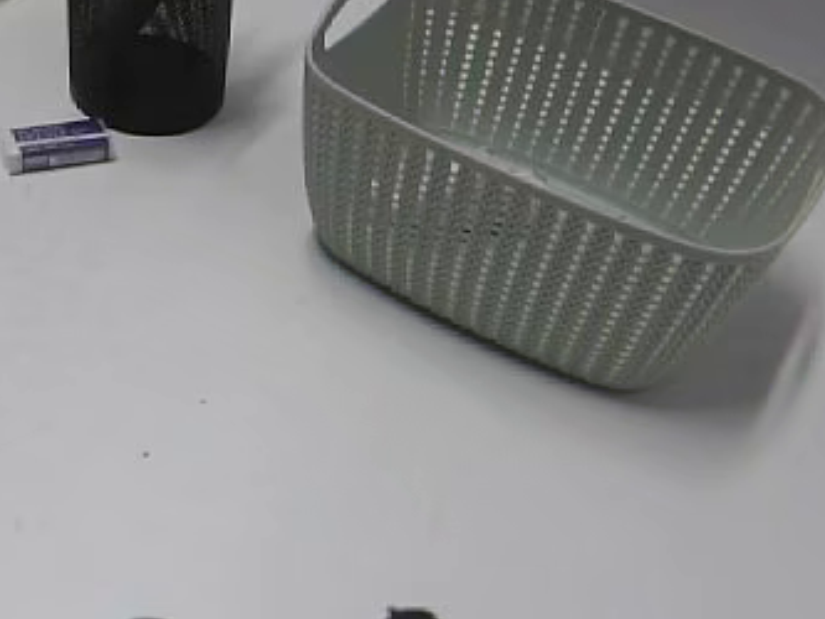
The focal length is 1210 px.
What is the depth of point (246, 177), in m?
0.572
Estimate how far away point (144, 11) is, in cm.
53.8
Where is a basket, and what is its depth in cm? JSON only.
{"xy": [543, 162], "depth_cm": 59.4}
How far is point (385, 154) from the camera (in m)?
0.474
